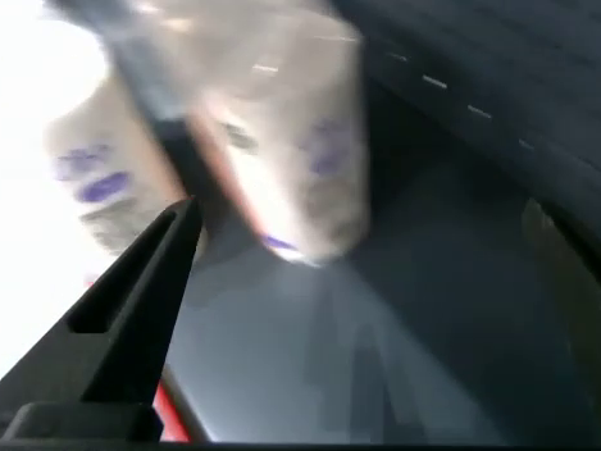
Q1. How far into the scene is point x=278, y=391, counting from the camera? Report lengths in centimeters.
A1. Its depth is about 24.9 cm.

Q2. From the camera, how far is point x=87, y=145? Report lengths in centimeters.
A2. 20.3 cm, roughly.

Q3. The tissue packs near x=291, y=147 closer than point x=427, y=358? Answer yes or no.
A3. yes

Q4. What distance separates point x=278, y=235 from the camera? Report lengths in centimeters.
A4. Looks like 27.4 cm.

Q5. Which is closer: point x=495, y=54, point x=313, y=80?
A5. Should be point x=313, y=80.

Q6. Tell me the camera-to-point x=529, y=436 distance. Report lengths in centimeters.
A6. Approximately 22.4 cm.

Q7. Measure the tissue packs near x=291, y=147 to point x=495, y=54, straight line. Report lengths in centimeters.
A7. About 18.2 cm.

